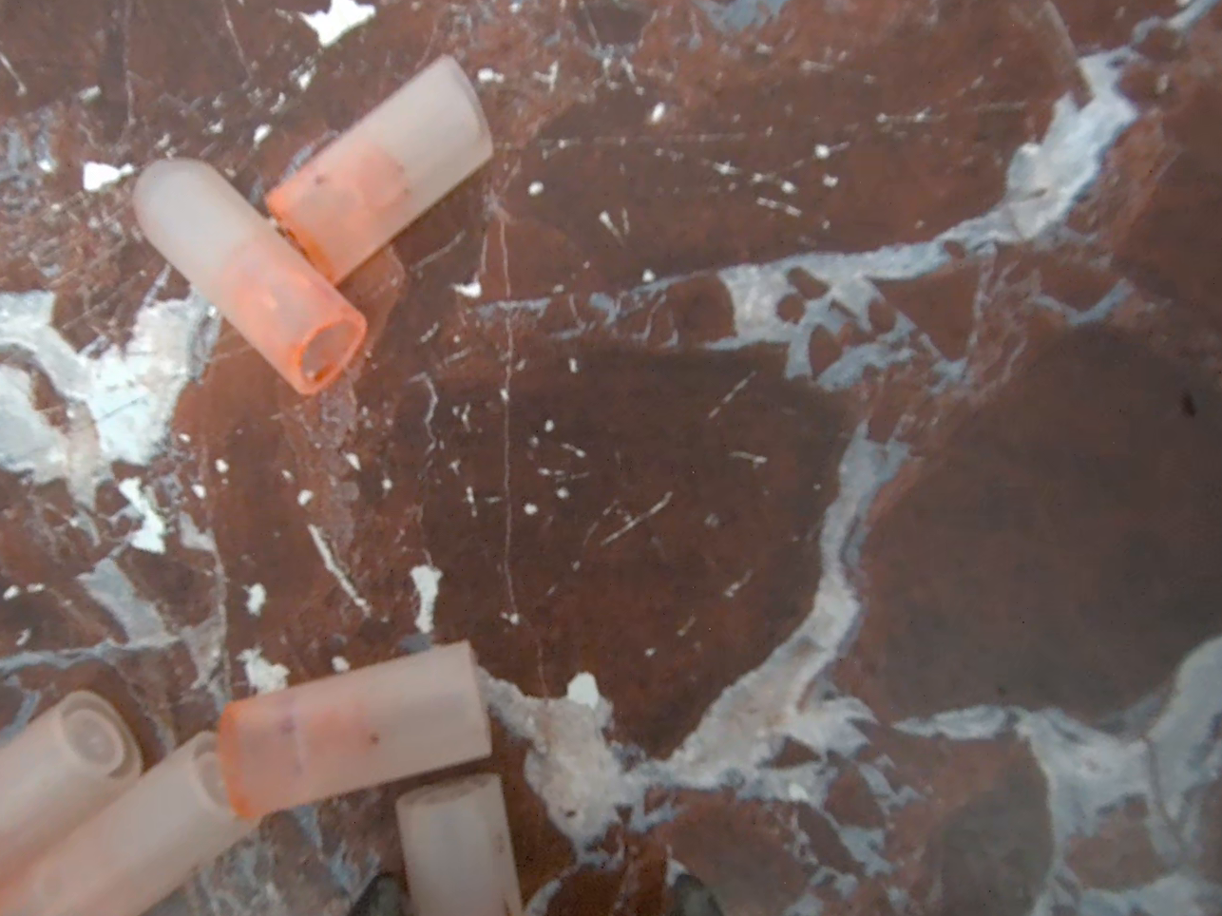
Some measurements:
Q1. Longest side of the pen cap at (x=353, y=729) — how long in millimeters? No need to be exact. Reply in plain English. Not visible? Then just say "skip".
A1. In the real world, the longest dimension of the pen cap at (x=353, y=729) is about 36 millimeters.

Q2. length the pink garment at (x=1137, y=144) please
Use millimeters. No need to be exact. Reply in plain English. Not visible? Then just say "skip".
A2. skip

